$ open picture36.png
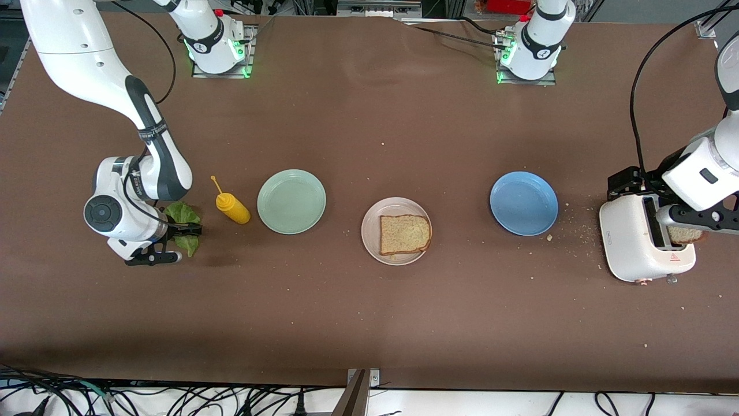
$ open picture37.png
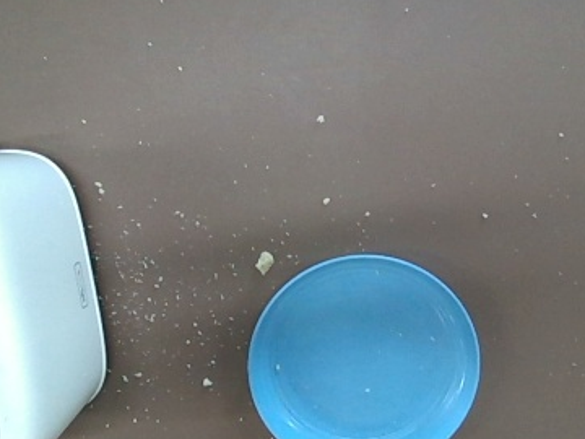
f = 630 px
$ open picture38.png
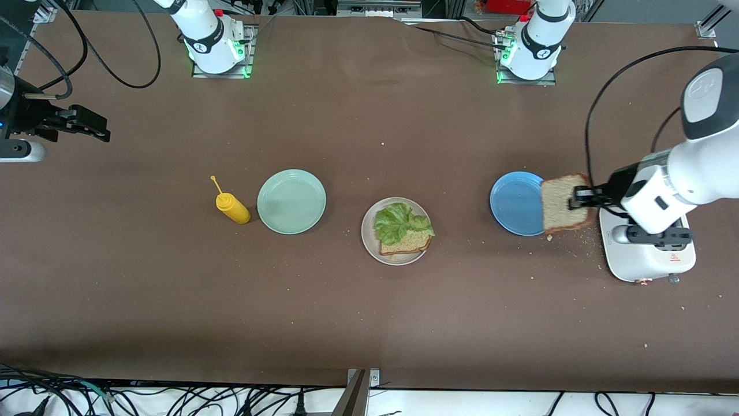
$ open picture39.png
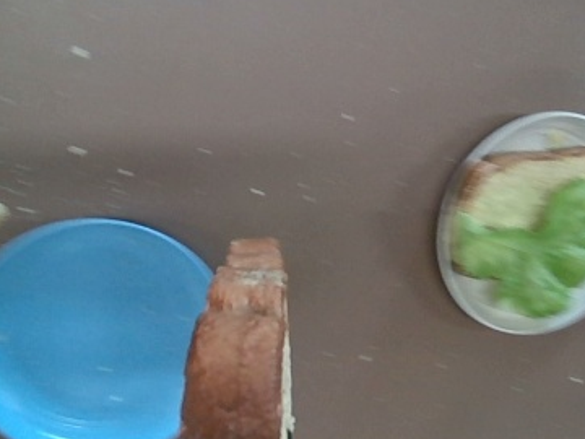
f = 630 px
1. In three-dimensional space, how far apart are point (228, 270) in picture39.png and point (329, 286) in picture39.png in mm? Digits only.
378
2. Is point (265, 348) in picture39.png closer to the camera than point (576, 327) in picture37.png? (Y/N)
Y
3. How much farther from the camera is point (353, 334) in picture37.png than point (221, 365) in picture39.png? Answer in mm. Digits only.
426
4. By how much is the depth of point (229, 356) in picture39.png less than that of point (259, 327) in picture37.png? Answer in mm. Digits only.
406
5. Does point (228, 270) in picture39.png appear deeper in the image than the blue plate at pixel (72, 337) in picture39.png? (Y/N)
N
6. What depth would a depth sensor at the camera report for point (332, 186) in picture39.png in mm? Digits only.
512
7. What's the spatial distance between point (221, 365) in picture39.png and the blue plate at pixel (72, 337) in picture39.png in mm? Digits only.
396
